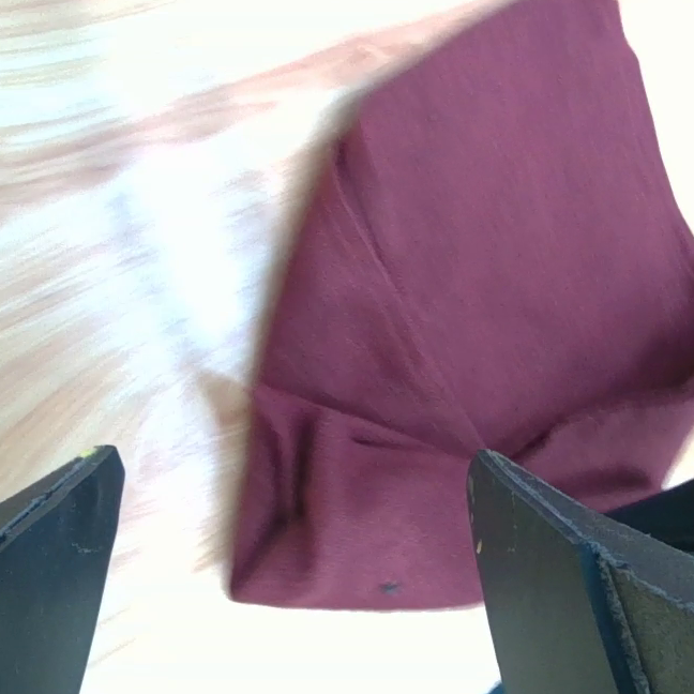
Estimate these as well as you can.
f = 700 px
- What's the left-right separation from the fingertips to the maroon napkin seen at [504, 314]?
- right by 85 millimetres
- What is the forward (approach-axis) distance from the jaw tips to the maroon napkin seen at [504, 314]?
- around 124 millimetres
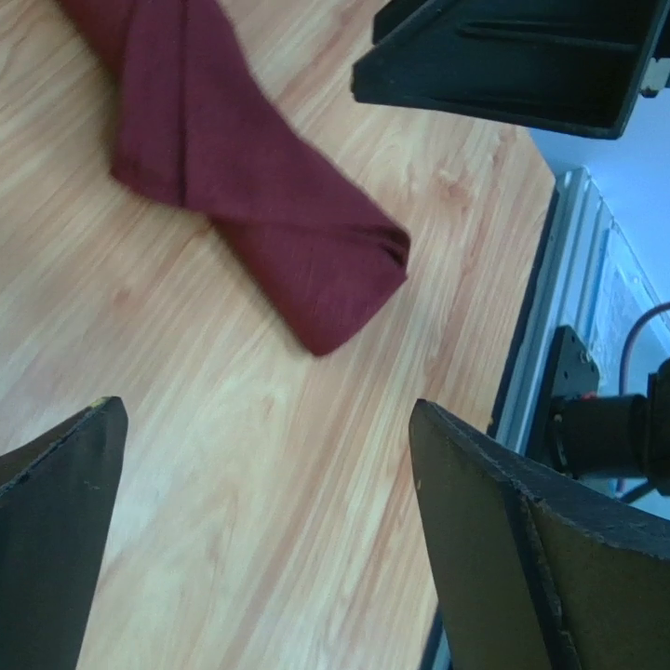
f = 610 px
- What's the left-right separation from the fingertips to the maroon napkin seen at [213, 156]?
- left by 26 millimetres
- What is the forward (approach-axis) distance from the jaw tips to the maroon napkin seen at [213, 156]?
- around 154 millimetres
